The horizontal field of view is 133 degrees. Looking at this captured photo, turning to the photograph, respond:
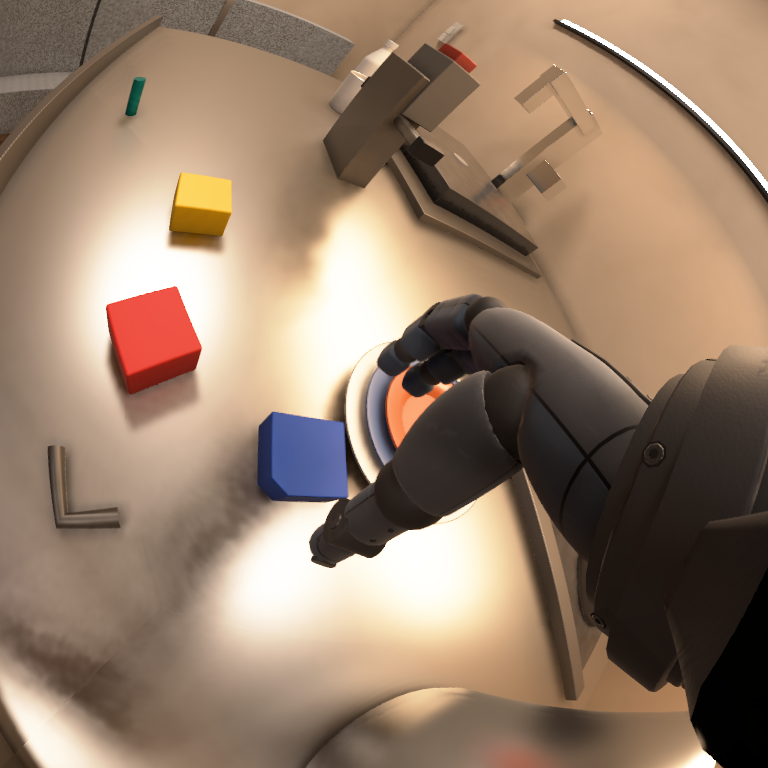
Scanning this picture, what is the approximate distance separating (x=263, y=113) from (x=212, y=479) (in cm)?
52.9

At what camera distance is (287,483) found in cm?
17.5

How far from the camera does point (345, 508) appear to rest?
0.103m

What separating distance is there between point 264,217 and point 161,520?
0.923 feet

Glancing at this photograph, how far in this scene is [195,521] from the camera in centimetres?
15.8

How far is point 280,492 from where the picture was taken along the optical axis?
0.175 meters

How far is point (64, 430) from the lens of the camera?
0.410 feet

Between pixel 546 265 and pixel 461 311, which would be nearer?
pixel 461 311

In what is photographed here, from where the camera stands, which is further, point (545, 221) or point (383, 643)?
point (545, 221)

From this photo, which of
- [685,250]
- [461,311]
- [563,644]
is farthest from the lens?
[685,250]

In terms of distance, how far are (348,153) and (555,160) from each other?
26.62 inches

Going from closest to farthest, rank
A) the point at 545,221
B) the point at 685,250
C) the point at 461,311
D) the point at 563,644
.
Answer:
the point at 461,311, the point at 563,644, the point at 685,250, the point at 545,221

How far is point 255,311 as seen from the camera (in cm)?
24.1

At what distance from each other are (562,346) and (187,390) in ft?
0.672

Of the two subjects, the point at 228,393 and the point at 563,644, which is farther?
the point at 563,644

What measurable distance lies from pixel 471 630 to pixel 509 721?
5.31 inches

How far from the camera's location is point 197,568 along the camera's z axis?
0.147 metres

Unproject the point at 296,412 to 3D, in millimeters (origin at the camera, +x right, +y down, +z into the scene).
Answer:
(-63, 20, 230)

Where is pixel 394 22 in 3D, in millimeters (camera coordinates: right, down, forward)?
(62, -2148, 1107)

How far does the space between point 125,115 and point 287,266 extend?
12.47 inches

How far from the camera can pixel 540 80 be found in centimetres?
45.0

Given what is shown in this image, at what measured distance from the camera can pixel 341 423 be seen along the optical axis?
214 mm

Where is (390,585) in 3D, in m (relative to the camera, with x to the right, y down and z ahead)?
(0.005, 0.150, 0.215)
